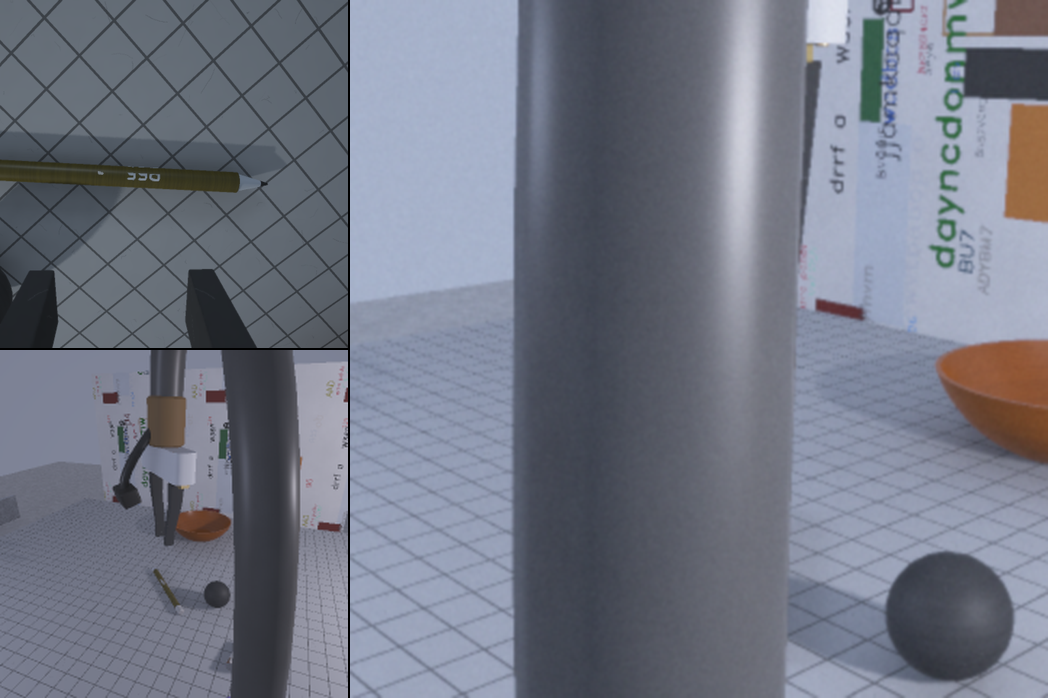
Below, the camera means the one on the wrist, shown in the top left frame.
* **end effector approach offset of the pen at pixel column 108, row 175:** 0.09 meters
